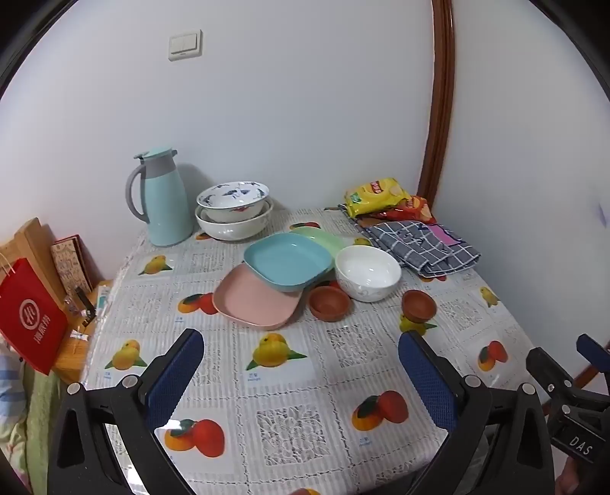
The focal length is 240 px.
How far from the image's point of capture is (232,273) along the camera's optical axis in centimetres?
42.1

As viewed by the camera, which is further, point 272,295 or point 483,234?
point 483,234

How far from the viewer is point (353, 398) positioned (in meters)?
0.271

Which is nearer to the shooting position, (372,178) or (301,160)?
(301,160)

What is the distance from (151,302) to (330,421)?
370mm

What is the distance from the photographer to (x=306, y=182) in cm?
67.8

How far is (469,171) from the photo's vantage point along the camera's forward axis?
0.562m

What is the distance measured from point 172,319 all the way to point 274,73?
0.627m

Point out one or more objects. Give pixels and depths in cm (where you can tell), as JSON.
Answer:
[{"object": "worktop", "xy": [289, 415], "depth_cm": 25.1}, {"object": "blue plate", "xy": [288, 261], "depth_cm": 44.3}, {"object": "light switch", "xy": [185, 45]}]

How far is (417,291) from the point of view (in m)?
0.400

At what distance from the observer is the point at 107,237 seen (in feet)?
1.899

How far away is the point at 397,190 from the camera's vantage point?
59.3 centimetres

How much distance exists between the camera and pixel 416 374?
8.4cm

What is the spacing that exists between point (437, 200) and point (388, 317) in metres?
0.606

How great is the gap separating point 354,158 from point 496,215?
477 mm

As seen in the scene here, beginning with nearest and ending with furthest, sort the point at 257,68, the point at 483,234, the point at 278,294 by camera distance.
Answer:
the point at 278,294 → the point at 257,68 → the point at 483,234

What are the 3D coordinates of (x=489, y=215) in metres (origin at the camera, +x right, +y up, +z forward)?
(0.561, 0.149, 0.521)

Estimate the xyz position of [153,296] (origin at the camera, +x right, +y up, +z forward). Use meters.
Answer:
(-0.289, -0.060, 0.391)
